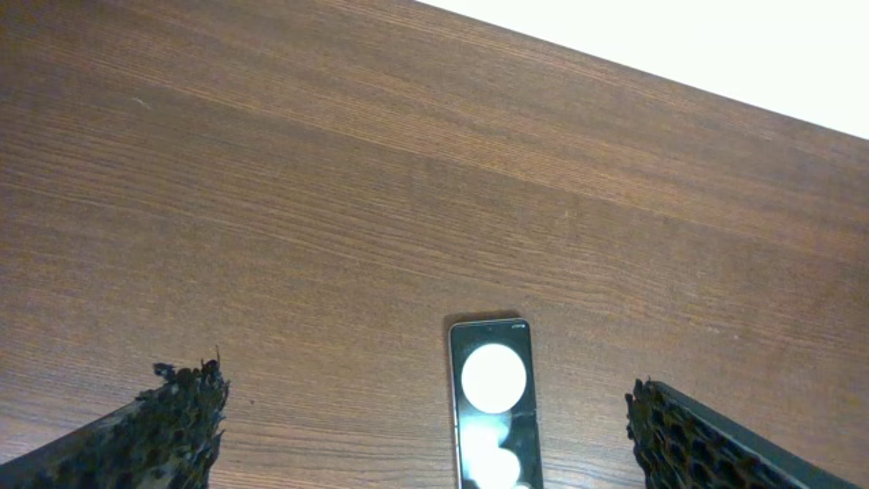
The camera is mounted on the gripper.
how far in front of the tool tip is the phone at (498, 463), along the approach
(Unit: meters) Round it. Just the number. 0.18
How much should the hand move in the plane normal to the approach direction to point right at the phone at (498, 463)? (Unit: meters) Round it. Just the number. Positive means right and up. +0.05, -0.25
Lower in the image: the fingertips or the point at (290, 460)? the point at (290, 460)
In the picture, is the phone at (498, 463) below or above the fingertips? below
